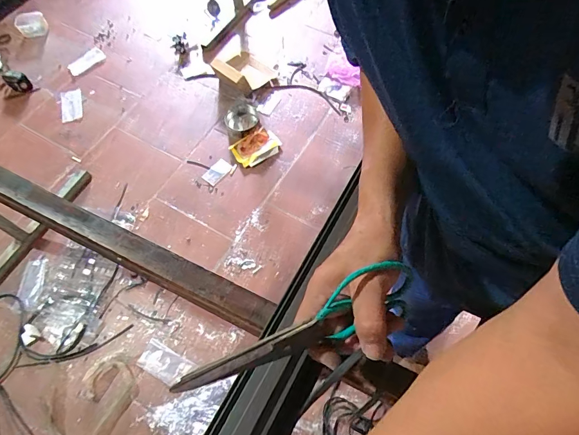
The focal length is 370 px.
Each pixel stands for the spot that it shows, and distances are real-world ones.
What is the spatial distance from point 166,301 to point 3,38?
6.164 feet

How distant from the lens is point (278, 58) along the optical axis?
5.977 feet

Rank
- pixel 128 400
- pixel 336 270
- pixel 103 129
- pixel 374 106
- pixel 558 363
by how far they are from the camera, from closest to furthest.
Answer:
pixel 558 363 → pixel 336 270 → pixel 374 106 → pixel 128 400 → pixel 103 129

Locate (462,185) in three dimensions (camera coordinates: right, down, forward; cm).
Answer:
(14.6, -2.8, 31.4)

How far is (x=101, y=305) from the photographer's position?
1254mm

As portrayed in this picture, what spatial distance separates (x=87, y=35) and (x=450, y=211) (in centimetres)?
227.7

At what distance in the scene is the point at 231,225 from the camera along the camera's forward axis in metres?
1.41

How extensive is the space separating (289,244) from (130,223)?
2.005 ft

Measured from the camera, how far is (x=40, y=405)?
1.12m

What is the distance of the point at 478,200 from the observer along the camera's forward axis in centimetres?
31.0

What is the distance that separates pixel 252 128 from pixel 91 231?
1.19m

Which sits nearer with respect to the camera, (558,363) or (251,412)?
(558,363)

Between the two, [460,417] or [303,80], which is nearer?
[460,417]

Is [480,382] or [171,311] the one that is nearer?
[480,382]

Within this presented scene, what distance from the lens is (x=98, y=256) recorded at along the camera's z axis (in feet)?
4.35

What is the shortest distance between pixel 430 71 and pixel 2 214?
1.45 m

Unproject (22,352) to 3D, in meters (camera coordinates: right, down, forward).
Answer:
(-0.858, 0.433, 1.187)

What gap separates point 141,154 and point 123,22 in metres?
0.91

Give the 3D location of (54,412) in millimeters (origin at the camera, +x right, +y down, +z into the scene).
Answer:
(-709, 587, 1115)

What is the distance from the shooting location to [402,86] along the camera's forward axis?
0.30m

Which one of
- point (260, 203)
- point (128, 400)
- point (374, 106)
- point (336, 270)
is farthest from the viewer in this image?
point (260, 203)

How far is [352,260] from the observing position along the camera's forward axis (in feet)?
1.04

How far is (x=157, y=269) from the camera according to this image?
44.5cm
